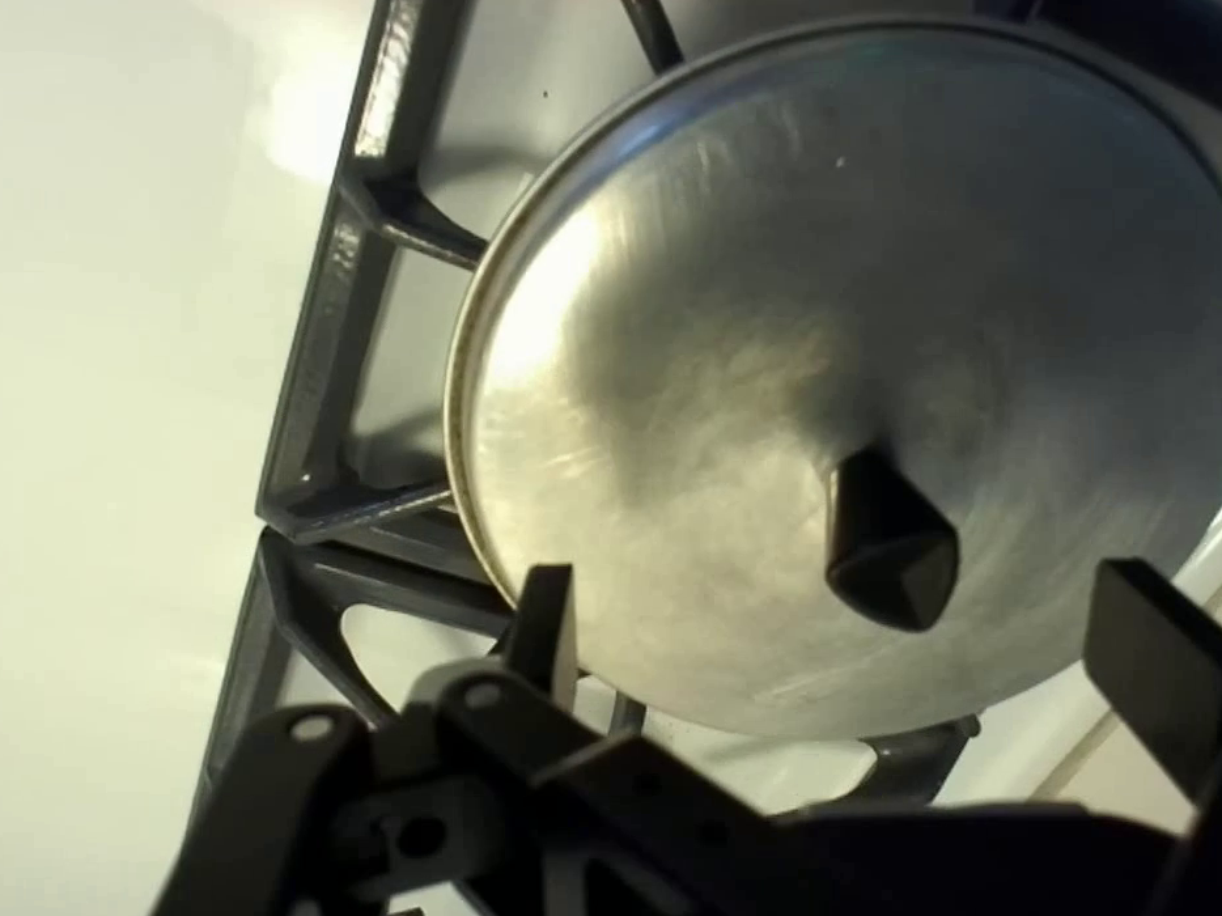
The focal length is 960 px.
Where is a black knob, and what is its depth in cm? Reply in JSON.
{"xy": [895, 535], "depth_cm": 15.5}
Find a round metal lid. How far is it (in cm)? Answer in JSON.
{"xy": [732, 327], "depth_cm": 17.1}
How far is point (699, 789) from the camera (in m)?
0.091
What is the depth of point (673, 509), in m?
0.189
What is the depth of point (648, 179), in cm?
15.9
